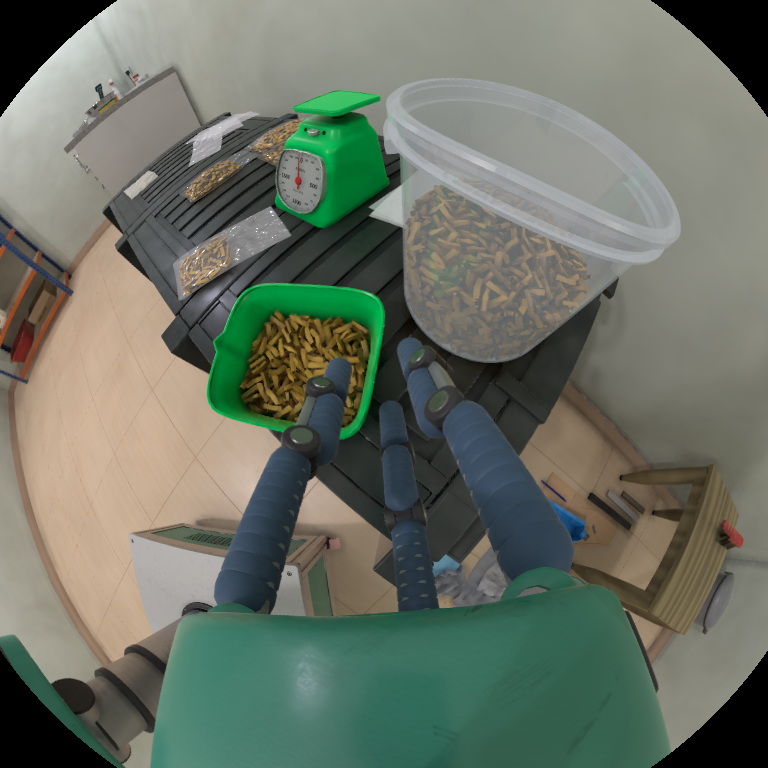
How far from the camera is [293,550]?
1.901 ft

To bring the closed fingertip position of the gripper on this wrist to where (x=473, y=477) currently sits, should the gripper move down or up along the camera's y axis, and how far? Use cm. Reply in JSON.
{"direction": "down", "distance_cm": 2.1}

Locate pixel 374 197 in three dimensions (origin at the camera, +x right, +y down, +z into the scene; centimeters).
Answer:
(-1.3, -24.9, 32.0)

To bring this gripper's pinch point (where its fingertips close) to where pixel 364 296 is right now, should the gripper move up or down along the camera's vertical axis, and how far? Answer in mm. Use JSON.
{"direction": "up", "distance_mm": 73}

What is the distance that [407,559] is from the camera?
9.8cm

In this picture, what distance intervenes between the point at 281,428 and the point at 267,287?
12.9cm

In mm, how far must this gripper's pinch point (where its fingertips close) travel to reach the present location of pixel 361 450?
91

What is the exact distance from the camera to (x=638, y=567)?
0.646m

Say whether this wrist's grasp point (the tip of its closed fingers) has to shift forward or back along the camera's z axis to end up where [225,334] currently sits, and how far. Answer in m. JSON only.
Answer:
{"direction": "forward", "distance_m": 0.051}

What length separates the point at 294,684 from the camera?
0.014 meters

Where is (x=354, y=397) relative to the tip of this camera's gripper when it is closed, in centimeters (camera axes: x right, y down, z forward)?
(-2.4, 1.0, 7.8)

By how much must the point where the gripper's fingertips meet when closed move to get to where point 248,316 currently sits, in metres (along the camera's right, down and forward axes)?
(-0.125, -0.065, 0.071)

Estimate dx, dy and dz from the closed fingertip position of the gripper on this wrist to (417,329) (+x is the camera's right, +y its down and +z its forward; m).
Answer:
(0.034, -0.053, 0.097)

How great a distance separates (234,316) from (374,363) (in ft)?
0.449

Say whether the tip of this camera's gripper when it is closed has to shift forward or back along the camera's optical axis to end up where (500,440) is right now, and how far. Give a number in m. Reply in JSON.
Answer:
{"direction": "back", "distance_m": 0.099}

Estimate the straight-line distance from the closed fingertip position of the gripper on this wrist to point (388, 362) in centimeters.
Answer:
9.1

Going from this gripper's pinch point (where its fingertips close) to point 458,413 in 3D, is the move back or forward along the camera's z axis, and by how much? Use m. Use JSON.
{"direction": "back", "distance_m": 0.084}

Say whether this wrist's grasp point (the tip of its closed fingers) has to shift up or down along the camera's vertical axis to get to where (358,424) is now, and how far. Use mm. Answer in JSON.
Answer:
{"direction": "down", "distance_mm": 26}

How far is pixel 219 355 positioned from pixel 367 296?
13.7cm

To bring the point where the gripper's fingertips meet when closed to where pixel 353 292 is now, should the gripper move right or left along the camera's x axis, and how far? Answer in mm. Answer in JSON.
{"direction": "left", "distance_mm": 23}
